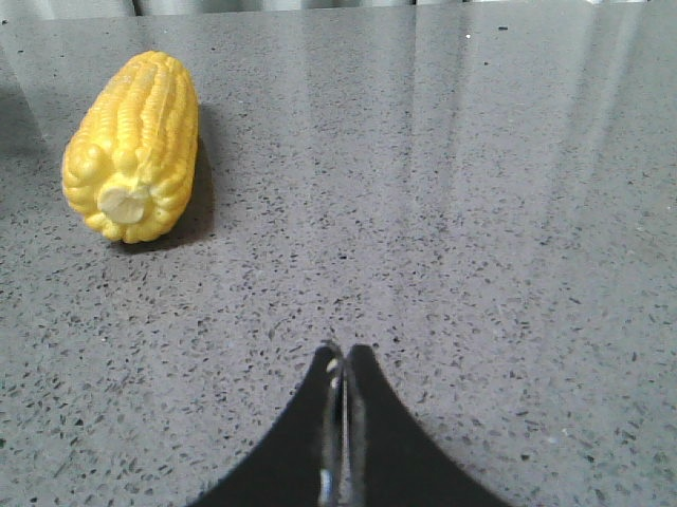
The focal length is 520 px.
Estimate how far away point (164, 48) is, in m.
0.459
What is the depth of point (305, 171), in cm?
27.6
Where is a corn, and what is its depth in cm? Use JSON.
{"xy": [133, 144], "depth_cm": 20.1}
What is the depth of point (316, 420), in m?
0.083
